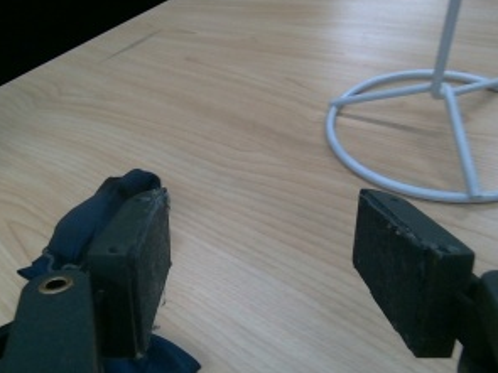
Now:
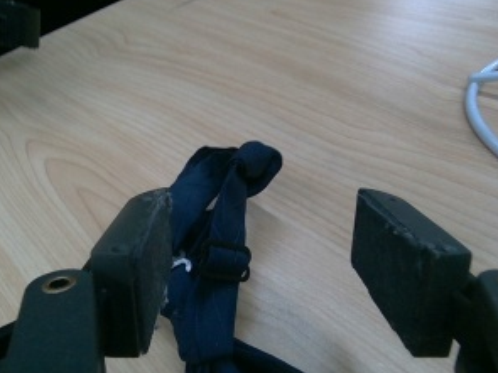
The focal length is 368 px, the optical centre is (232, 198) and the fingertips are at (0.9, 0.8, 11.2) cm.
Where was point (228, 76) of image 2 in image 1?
[143, 117]
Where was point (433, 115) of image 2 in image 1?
[301, 135]
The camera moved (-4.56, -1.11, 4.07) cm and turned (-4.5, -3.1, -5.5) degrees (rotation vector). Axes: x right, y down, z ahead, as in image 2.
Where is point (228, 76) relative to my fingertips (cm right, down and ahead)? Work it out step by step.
Same point in image 1: (143, 117)
Lens distortion: small
Corrected for the turn = (143, 117) rotated by (4.5, 3.1, 5.5) degrees = (172, 80)
Disparity in x = 172 − 228 = -56 px
Pixels from centre = 172 − 232 = -60 px
Depth = (focal length × move right − pixels from centre × move ahead) / disparity = (368 × (-4.56) − (-60) × 4.07) / (-56) = (-1678.08 − (-244.2)) / (-56) = -1433.88 / (-56) = 25.6 cm
Right of the camera = (x − centre x) × depth / focal length = (228 − 232) × 25.6 / 368 = -0.3 cm
Down from the camera = (y − centre y) × depth / focal length = (76 − 198) × 25.6 / 368 = -8.5 cm
From the fingertips = (right, down, depth) − fingertips = (-0.3, -8.5, 25.6) − (0.9, 0.8, 11.2) = (-1.2, -9.3, 14.4) cm
Between the fingers? no
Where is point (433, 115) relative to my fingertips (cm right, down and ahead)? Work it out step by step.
Same point in image 1: (301, 135)
Lens distortion: small
Corrected for the turn = (301, 135) rotated by (4.5, 3.1, 5.5) degrees = (330, 112)
Disparity in x = 330 − 433 = -103 px
Pixels from centre = 330 − 232 = 98 px
Depth = (focal length × move right − pixels from centre × move ahead) / disparity = (368 × (-4.56) − 98 × 4.07) / (-103) = (-1678.08 − 398.86) / (-103) = -2076.94 / (-103) = 20.2 cm
Right of the camera = (x − centre x) × depth / focal length = (433 − 232) × 20.2 / 368 = 11.0 cm
Down from the camera = (y − centre y) × depth / focal length = (115 − 198) × 20.2 / 368 = -4.6 cm
From the fingertips = (right, down, depth) − fingertips = (11.0, -4.6, 20.2) − (0.9, 0.8, 11.2) = (10.1, -5.4, 9.0) cm
Between the fingers? no
